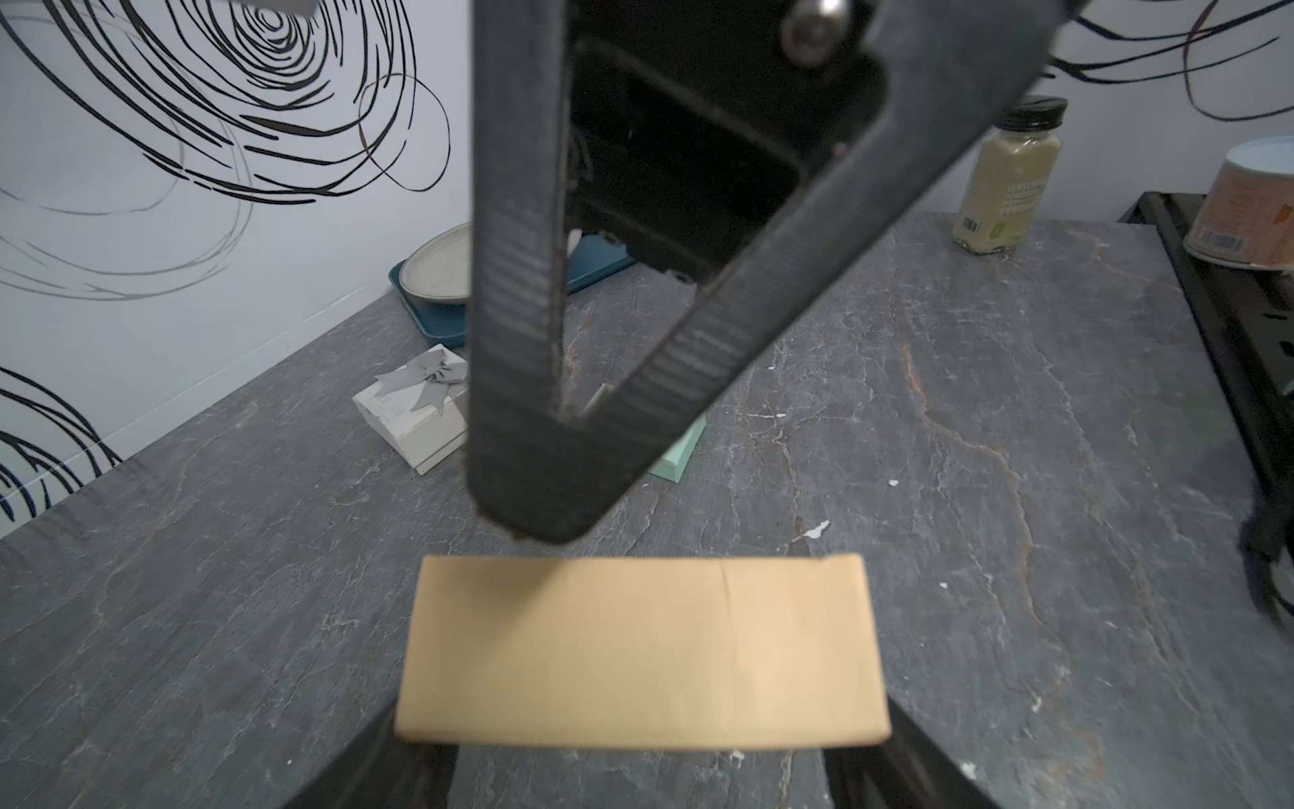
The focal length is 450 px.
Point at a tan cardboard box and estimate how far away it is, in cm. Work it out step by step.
Pixel: (631, 644)
Edge pixels: (406, 654), (879, 652)
Size in the image = √((879 − 406)² + (654 − 652)²) = 473 px
True size ≈ 7.8 cm
Depth = focal length × true size ÷ size in the image = 450 × 7.8 ÷ 473 = 7.4 cm
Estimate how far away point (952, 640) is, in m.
0.20
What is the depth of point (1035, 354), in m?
0.32
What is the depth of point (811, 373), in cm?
33.4
